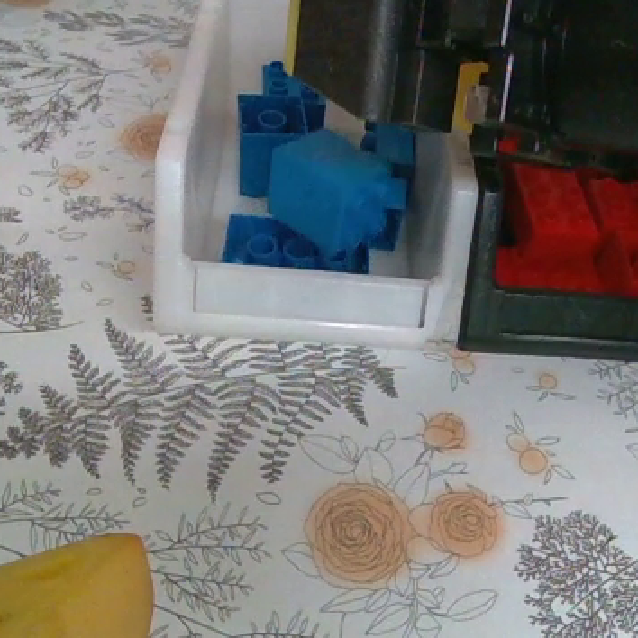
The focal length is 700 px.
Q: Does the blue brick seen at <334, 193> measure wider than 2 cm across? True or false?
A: True.
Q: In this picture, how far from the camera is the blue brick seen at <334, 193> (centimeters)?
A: 29.8
